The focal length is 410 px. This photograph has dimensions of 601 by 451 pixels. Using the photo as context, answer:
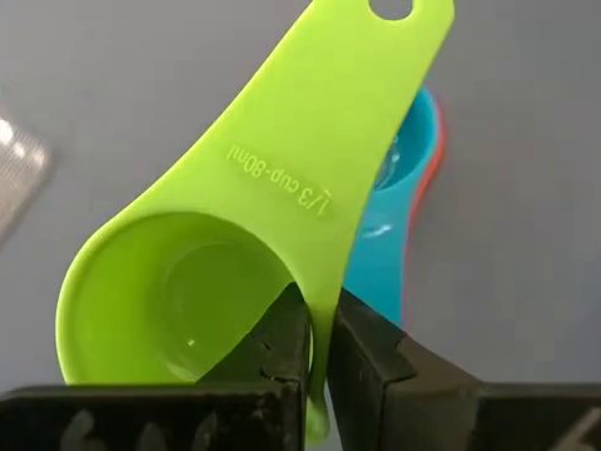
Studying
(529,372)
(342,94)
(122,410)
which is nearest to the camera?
(122,410)

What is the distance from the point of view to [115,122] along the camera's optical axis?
0.251 meters

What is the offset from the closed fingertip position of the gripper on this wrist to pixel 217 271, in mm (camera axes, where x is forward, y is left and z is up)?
(8, 28, 7)

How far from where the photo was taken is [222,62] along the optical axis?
262 millimetres

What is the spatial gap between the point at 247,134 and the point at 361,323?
0.051 m

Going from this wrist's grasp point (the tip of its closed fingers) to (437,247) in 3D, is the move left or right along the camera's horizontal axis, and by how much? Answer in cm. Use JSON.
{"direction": "right", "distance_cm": 7.2}

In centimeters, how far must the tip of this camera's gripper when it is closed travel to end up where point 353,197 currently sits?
3.2

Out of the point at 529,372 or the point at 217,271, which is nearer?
the point at 217,271

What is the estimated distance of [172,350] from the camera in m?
0.115

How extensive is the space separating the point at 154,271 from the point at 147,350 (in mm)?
22

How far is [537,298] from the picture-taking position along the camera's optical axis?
221 millimetres

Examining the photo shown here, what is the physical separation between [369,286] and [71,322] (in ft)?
0.354

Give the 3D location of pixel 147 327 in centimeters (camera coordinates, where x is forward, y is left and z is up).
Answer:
(11.3, 4.4, -2.9)

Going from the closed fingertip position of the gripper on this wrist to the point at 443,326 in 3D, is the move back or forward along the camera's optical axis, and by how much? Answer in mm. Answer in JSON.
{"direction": "forward", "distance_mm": 108}

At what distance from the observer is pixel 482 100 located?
25.3 cm

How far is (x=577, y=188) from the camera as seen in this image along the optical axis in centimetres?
23.7

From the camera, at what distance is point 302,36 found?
0.343ft

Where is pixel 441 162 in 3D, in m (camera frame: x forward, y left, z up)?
(0.241, -0.082, 0.037)

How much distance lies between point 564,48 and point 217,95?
22.0cm

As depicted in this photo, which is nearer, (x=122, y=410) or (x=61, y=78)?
(x=122, y=410)

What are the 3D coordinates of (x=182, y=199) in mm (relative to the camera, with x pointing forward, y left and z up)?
(92, 27, 6)

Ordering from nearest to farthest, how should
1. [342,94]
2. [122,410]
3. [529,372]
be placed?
[122,410] → [342,94] → [529,372]

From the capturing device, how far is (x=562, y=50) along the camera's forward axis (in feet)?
0.860

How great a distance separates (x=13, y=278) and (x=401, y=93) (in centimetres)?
23.8

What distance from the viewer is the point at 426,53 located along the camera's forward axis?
106 mm

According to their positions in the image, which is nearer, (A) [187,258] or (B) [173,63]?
(A) [187,258]
